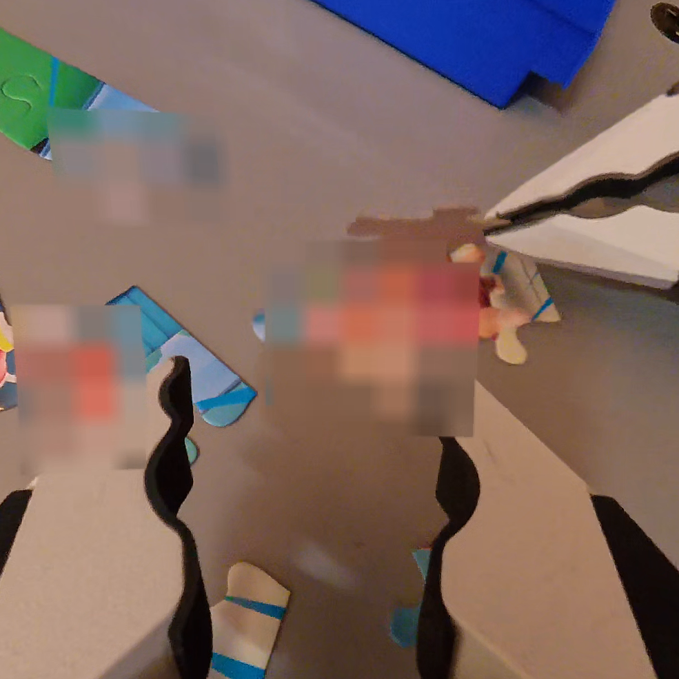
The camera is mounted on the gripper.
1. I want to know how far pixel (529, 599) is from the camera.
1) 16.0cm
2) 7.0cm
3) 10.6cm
2) 7.0cm
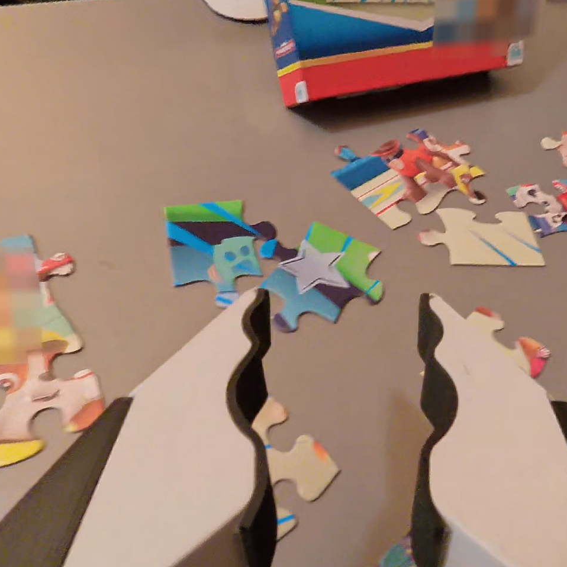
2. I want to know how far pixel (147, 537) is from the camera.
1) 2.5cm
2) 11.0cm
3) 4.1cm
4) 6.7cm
4) 6.7cm
